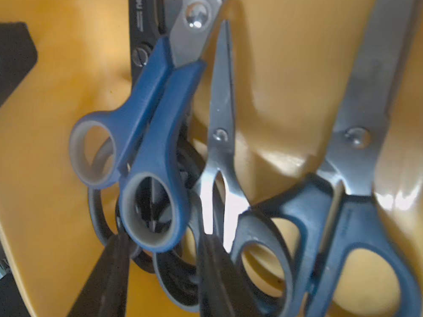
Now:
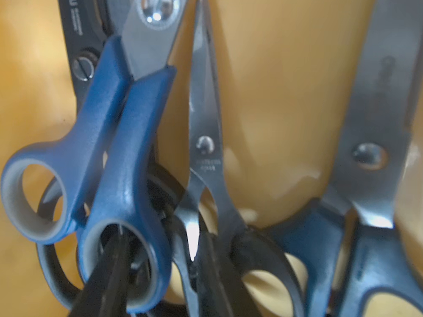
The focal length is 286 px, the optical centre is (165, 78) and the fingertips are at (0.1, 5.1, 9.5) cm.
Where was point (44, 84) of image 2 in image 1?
[98, 58]
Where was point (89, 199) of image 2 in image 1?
[131, 157]
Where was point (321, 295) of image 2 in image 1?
[311, 251]
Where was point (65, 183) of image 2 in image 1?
[116, 143]
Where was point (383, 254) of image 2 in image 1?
[363, 217]
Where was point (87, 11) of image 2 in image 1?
[149, 13]
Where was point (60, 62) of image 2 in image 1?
[118, 47]
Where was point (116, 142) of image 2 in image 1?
[157, 115]
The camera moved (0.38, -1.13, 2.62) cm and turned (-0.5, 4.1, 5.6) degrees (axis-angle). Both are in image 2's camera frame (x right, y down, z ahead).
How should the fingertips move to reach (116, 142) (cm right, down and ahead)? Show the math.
In image 1: (157, 115)
Lens distortion: small, but non-square pixels can throw off triangulation
Depth: about 8.8 cm
Right of the camera: about -1.5 cm
Down from the camera: about 1.8 cm
Offset = (right, down, depth) - fingertips = (-1.5, 1.8, 8.8) - (0.1, 5.1, 9.5) = (-1.6, -3.3, -0.7) cm
Would the fingertips close on that exact spot? no
